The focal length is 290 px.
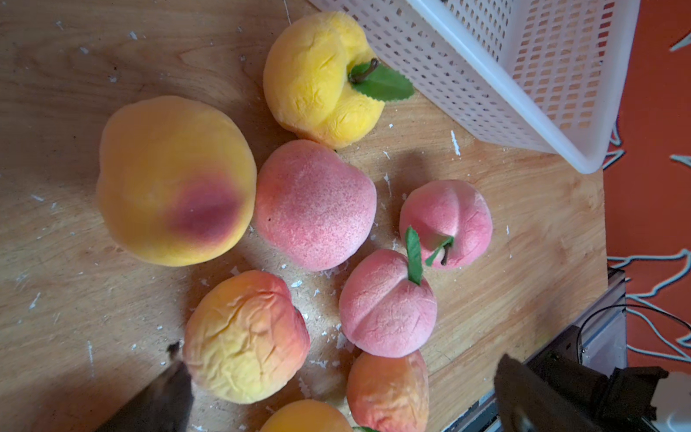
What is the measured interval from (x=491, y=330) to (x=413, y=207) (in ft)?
0.746

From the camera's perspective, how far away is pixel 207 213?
0.132m

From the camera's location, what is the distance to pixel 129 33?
0.167m

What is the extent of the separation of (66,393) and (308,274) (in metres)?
0.159

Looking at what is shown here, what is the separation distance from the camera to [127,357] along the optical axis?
177 mm

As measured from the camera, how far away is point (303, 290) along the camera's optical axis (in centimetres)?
24.0

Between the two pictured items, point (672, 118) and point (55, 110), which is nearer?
point (55, 110)

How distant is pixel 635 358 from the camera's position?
0.622 metres

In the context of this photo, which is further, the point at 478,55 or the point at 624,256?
the point at 624,256

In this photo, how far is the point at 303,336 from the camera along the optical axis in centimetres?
17.6

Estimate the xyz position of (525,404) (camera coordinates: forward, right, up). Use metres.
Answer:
(0.077, 0.045, -0.045)

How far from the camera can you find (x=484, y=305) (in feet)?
1.196

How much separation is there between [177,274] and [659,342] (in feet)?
2.734

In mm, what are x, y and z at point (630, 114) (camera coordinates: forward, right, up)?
(547, 514, 172)

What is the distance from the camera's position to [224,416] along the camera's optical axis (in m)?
0.211

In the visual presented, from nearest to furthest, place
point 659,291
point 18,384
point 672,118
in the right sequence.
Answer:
1. point 18,384
2. point 672,118
3. point 659,291

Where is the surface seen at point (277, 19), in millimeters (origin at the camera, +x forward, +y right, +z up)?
(213, -51, 137)

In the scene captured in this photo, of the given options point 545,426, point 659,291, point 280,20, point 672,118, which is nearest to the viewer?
point 545,426

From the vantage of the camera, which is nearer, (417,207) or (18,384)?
(18,384)

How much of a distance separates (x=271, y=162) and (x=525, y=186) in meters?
0.361

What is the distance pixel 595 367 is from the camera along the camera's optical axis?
1.794 feet

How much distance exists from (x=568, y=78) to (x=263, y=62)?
30.3cm
